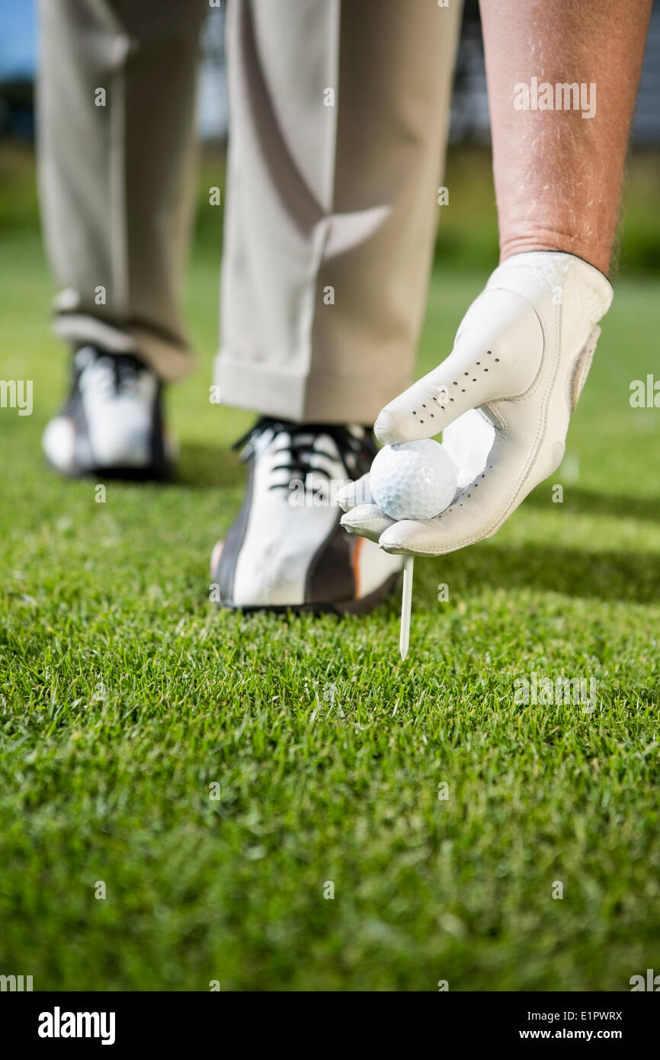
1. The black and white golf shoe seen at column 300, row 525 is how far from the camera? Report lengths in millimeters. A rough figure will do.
About 787 mm.
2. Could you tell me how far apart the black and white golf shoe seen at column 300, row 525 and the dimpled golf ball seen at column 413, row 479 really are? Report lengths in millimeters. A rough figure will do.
They're about 168 mm apart.
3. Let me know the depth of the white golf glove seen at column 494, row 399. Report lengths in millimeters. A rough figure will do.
About 638 mm.
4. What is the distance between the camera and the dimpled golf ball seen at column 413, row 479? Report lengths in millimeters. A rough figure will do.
632 mm.
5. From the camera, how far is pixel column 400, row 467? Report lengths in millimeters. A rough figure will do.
Roughly 634 mm from the viewpoint.
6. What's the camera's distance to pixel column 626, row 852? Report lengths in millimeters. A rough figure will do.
541 mm, roughly.
